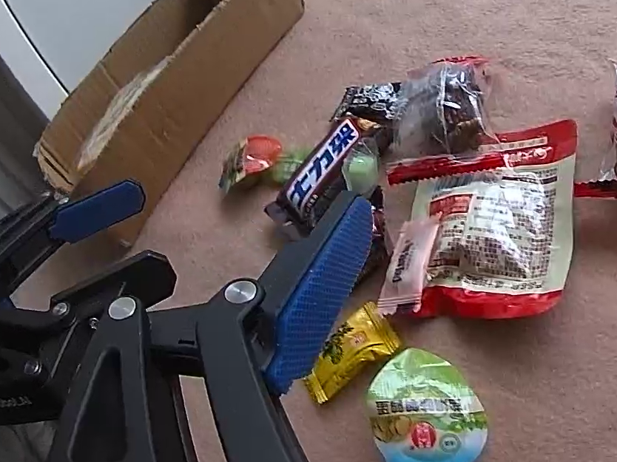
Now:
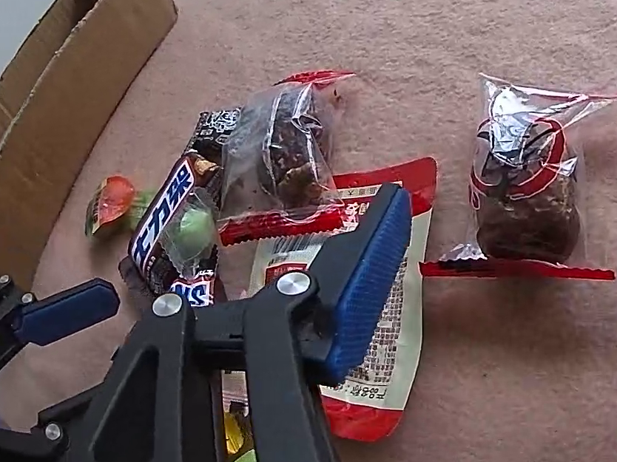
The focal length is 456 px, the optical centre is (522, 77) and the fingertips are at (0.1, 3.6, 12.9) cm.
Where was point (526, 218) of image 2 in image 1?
out of view
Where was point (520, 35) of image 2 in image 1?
out of view
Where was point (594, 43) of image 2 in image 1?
out of view
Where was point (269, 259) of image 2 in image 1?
[432, 194]
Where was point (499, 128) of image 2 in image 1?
out of view
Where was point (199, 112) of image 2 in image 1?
[344, 87]
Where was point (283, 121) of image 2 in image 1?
[453, 86]
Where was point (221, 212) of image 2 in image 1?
[391, 157]
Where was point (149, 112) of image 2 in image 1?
[285, 88]
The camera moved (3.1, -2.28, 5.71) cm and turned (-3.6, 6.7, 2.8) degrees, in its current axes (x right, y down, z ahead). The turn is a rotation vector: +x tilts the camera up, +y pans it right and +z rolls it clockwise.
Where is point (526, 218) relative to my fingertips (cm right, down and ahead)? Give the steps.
Match in image 1: out of view, so can't triangulate
Depth: about 11.6 cm
Right of the camera = (x - centre x) * depth / focal length = (526 - 522) * 11.6 / 456 = 0.1 cm
Down from the camera = (y - centre y) * depth / focal length = (218 - 77) * 11.6 / 456 = 3.6 cm
Offset = (right, down, depth) - fingertips = (0.1, 3.6, 11.6) - (0.1, 3.6, 12.9) = (0.0, 0.0, -1.3) cm
If I closed now, would that point be between the fingertips? yes
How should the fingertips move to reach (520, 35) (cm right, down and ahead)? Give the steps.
Match in image 1: out of view, so can't triangulate
Depth: about 20.2 cm
Right of the camera = (x - centre x) * depth / focal length = (520 - 522) * 20.2 / 456 = -0.1 cm
Down from the camera = (y - centre y) * depth / focal length = (35 - 77) * 20.2 / 456 = -1.9 cm
Offset = (right, down, depth) - fingertips = (-0.1, -1.9, 20.2) - (0.1, 3.6, 12.9) = (-0.2, -5.5, 7.3) cm
If I closed now, would that point be between the fingertips? no
